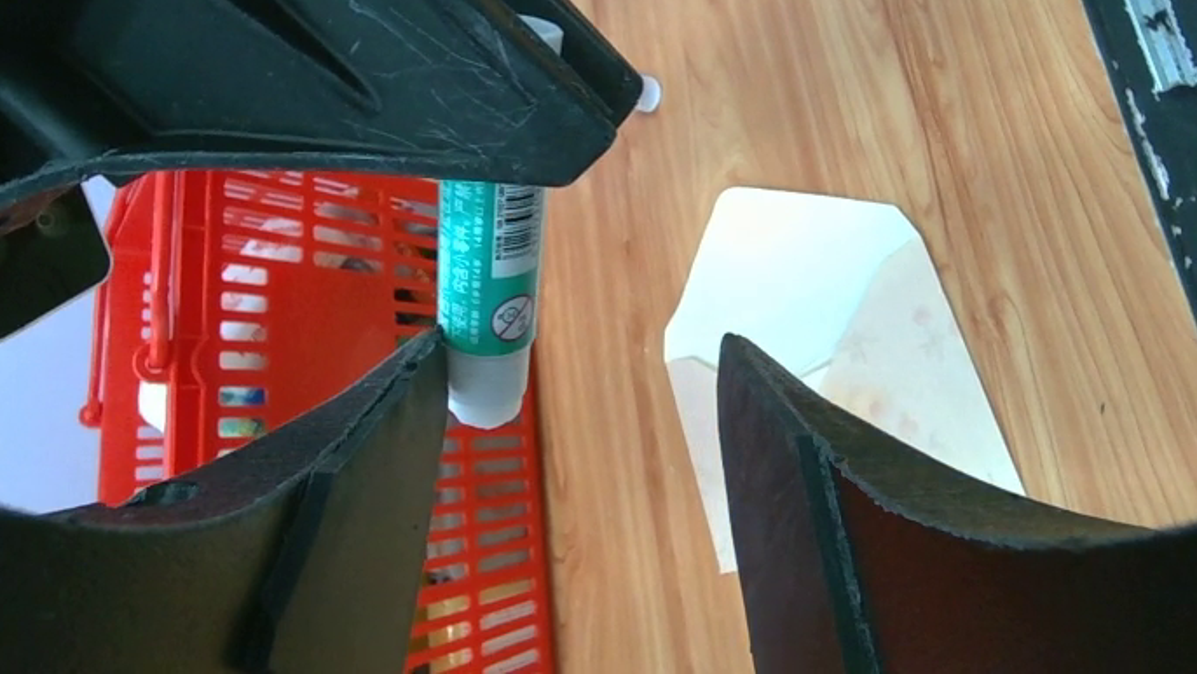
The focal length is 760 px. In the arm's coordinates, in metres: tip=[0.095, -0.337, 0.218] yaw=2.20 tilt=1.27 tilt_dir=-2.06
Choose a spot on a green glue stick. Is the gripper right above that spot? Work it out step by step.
Green glue stick: pixel (491, 215)
Spot straight below the gripper: (582, 350)
Error right in the image ≈ 0.009 m (measured parallel to the ground, though from here the point appears left of the landing spot)
Error up in the image ≈ 0.022 m
Image right, in the arm's axes = (cos(yaw), sin(yaw)) = (cos(2.20), sin(2.20)) = (-0.589, 0.808)
Image up, in the arm's axes = (-sin(yaw), cos(yaw)) = (-0.808, -0.589)
Move = error right × image right + error up × image up = 0.009 × (-0.589, 0.808) + 0.022 × (-0.808, -0.589) = (-0.023, -0.006) m
Target = tip + move = (0.095, -0.337) + (-0.023, -0.006) = (0.072, -0.343) m
Distance to move = √((-0.023)² + (-0.006)²) = 0.024 m
Lined up (within 0.02 m)? 0.024 ≥ 0.02, so no
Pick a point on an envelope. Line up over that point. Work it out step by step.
Envelope: pixel (813, 281)
Spot straight below the gripper: (582, 350)
Error right in the image ≈ -0.098 m (measured parallel to the ground, though from here the point appears right of the landing spot)
Error up in the image ≈ 0.038 m
Image right, in the arm's axes = (cos(yaw), sin(yaw)) = (cos(2.20), sin(2.20)) = (-0.589, 0.808)
Image up, in the arm's axes = (-sin(yaw), cos(yaw)) = (-0.808, -0.589)
Move = error right × image right + error up × image up = -0.098 × (-0.589, 0.808) + 0.038 × (-0.808, -0.589) = (0.027, -0.102) m
Target = tip + move = (0.095, -0.337) + (0.027, -0.102) = (0.122, -0.439) m
Distance to move = √(0.027² + (-0.102)²) = 0.106 m
Lined up already (within 0.02 m)? 0.106 ≥ 0.02, so no
